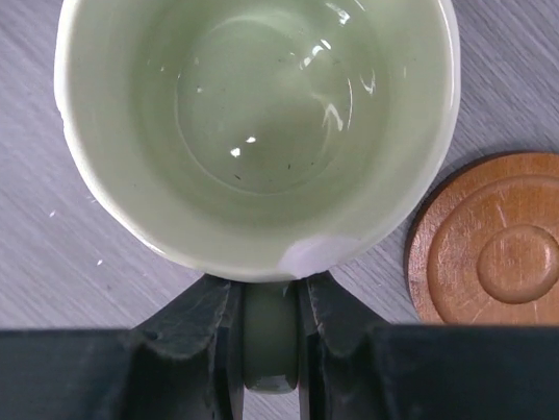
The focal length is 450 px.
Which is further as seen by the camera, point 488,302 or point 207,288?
point 488,302

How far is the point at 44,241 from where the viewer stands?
0.776 feet

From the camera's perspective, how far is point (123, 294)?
241 mm

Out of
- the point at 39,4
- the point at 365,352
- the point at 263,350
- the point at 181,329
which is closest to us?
the point at 365,352

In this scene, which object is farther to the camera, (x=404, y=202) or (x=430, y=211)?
(x=430, y=211)

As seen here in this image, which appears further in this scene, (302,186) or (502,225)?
(502,225)

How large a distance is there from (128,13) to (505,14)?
173 millimetres

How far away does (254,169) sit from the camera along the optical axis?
0.13m

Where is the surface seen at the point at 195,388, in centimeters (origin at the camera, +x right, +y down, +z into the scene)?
(-0.9, 2.0, 5.0)

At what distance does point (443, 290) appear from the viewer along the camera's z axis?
22.1 cm

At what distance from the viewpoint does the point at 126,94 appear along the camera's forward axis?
0.360 ft

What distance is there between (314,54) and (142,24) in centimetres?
4.8

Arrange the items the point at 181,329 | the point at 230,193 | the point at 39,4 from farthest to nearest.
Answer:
the point at 39,4 → the point at 230,193 → the point at 181,329

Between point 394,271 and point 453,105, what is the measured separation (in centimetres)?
14.8

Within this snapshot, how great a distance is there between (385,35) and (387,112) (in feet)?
0.06

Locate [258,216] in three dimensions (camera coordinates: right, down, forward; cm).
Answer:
(-0.5, 0.2, 11.9)

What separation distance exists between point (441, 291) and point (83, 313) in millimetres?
188

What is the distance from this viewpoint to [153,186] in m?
0.11

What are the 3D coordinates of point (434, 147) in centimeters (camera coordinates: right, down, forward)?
(3.3, -1.3, 9.5)

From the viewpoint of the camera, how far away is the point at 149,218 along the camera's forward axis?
0.338 feet

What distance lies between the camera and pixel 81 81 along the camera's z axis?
97mm

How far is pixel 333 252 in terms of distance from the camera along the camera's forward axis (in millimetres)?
100
